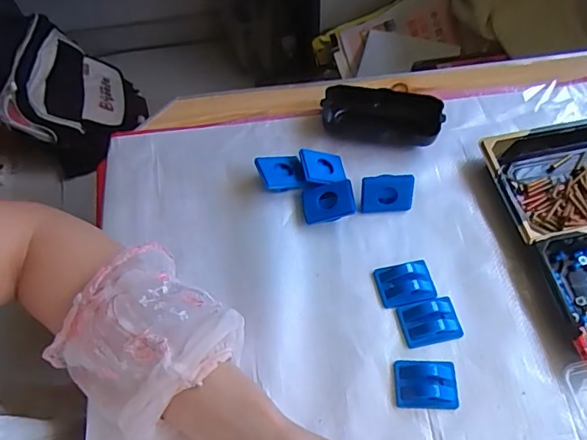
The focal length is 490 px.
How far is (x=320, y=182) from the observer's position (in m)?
0.435

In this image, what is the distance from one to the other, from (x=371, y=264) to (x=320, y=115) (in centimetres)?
16.5

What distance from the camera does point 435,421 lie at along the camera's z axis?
0.348m

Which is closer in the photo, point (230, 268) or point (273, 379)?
point (273, 379)

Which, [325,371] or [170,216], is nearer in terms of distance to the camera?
[325,371]

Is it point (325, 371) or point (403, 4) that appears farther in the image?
point (403, 4)

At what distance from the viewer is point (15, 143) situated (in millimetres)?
1427

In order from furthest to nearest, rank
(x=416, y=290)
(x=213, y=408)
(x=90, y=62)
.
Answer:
(x=90, y=62) → (x=416, y=290) → (x=213, y=408)

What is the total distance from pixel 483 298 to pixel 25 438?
0.368m

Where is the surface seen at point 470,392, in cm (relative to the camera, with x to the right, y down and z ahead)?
(12.9, 12.7, 35.8)

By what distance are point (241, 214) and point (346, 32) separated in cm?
90.7

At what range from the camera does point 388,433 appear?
344mm

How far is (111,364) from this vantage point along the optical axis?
0.994 feet

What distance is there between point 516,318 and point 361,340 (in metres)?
0.123

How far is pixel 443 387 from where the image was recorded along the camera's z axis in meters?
0.351

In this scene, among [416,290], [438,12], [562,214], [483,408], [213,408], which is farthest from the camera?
[438,12]

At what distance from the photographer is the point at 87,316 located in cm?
31.7

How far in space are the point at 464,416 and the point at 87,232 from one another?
31.3cm

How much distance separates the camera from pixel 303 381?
0.364 m

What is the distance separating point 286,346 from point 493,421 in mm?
159

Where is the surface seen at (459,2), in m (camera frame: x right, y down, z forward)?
(0.366, -0.476, 1.121)

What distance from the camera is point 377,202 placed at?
0.435 m

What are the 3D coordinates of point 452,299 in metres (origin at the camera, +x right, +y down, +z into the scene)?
(0.128, 0.065, 0.396)
